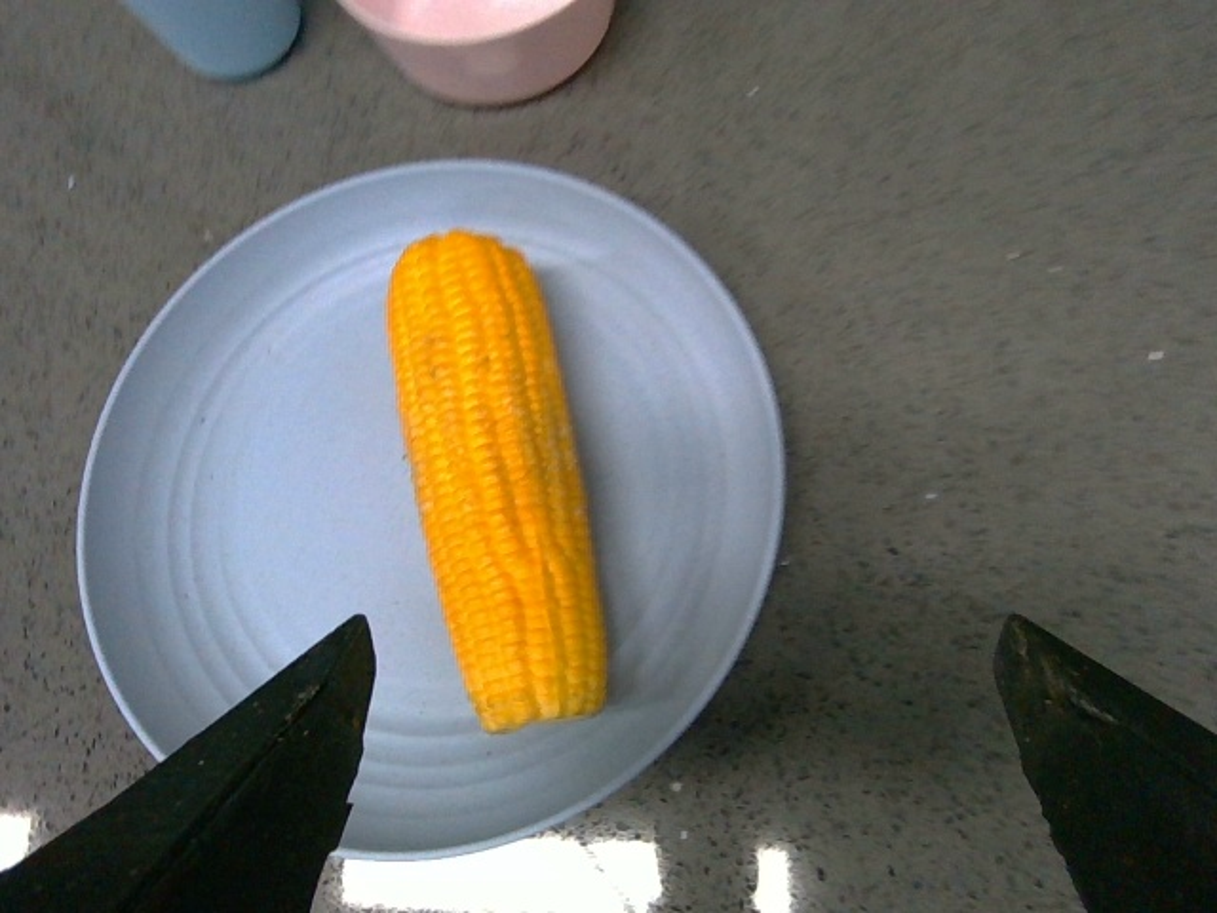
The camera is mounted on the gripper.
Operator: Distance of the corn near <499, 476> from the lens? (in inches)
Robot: 8.1
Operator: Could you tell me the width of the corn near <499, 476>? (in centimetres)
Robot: 4.7
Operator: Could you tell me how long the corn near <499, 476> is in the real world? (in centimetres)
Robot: 14.6
